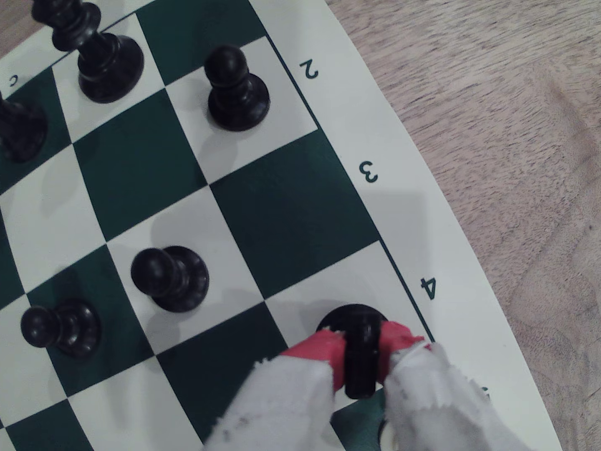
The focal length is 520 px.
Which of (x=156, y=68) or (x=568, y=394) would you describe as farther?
(x=156, y=68)

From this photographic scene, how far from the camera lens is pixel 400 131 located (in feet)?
0.49

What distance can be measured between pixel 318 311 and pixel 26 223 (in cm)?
10.3

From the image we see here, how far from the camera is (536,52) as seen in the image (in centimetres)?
15.5

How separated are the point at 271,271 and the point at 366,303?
2.8 cm

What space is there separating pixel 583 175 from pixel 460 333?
0.222 ft

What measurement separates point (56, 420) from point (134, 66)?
120 mm

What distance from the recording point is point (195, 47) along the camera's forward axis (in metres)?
0.16

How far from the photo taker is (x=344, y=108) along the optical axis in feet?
0.50

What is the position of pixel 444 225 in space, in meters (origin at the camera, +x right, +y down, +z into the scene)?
(0.041, 0.000, 0.145)

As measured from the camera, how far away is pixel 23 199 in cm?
15.4

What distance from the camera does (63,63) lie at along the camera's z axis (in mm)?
161

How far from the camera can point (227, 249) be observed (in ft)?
0.48

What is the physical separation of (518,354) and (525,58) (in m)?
0.10

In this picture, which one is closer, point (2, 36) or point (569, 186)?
point (569, 186)

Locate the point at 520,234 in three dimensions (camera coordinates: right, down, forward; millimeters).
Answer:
(67, 3, 145)

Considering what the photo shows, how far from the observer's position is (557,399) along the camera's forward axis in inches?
5.35

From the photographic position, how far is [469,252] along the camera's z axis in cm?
14.4

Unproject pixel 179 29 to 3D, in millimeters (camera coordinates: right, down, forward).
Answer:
(-42, -67, 160)

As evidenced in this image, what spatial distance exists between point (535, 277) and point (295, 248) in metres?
0.07
